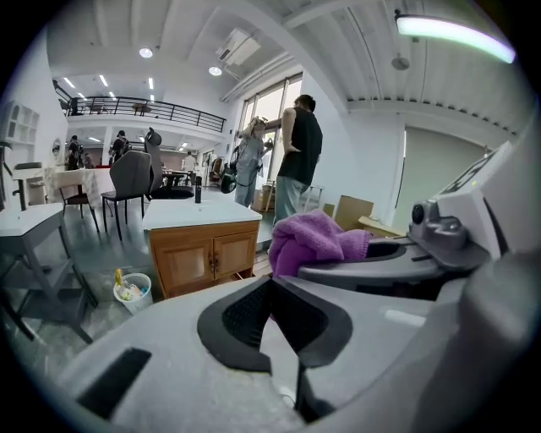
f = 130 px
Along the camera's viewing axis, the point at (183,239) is 0.50m out.
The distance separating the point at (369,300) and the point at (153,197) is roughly 1.74m.
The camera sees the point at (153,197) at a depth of 1.11m.
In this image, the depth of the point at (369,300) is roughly 0.06m.
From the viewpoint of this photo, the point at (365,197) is 1.98m away.
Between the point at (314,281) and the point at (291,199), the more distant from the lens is the point at (291,199).
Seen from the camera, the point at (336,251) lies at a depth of 0.09m.
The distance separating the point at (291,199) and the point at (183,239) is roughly 0.87m.
